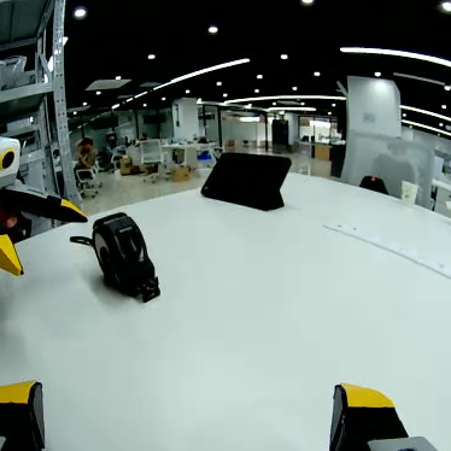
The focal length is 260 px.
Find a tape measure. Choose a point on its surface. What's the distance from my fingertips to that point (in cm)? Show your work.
Where the fingertips would meet: at (196, 376), depth ≈ 12.5 cm
Tape measure: at (123, 257), depth ≈ 27.5 cm
Forward = object depth - fingertip depth = 27.5 - 12.5 = 15.0 cm
Right of the fingertips ≈ -7.6 cm
Down from the fingertips ≈ -6.4 cm
Distance = √(forward² + right² + down²) = √(15.0² + (-7.6)² + (-6.4)²) = 18.0 cm
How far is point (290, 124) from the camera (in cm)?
466.8
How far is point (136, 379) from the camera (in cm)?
18.8
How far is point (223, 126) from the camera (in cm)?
496.4
